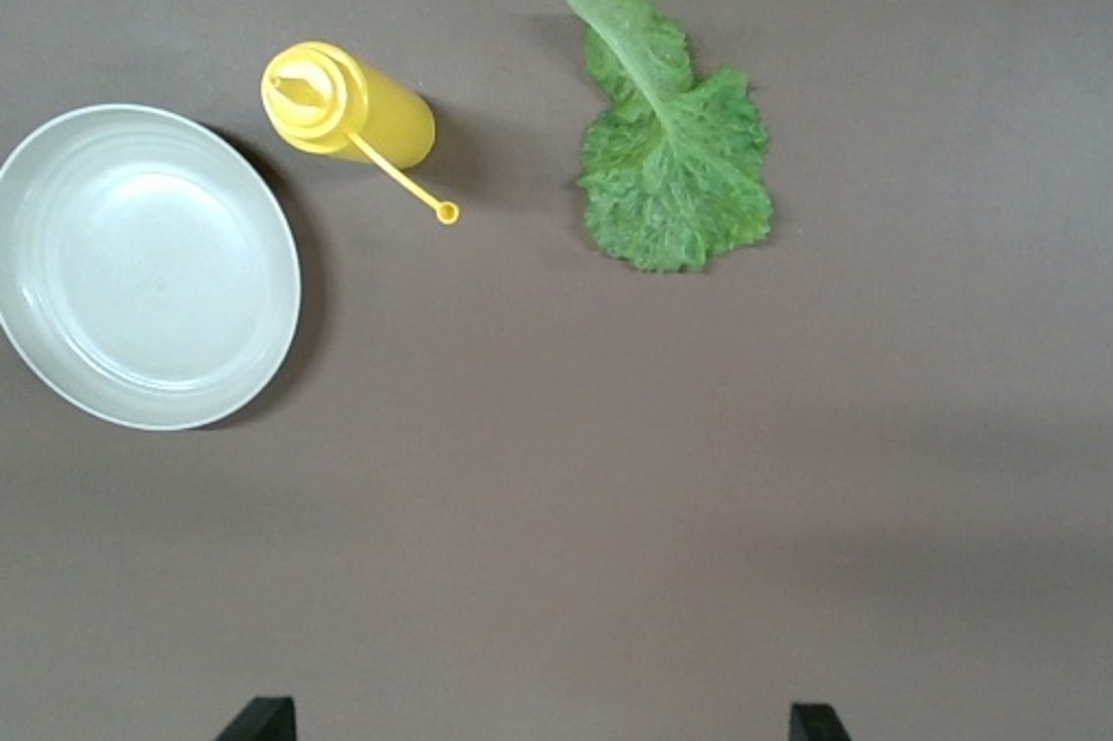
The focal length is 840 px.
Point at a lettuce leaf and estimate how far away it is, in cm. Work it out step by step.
Location: (674, 153)
Edge pixels: (661, 17), (681, 271)
Size in pixels = sqrt((681 - 661)**2 + (271 - 17)**2) = 255 px
Physical size ~ 14.2 cm
Depth = focal length * physical size / size in pixels = 840 * 14.2 / 255 = 46.8 cm
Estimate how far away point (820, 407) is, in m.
0.54
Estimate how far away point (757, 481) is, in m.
0.55
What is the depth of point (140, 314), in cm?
53.8
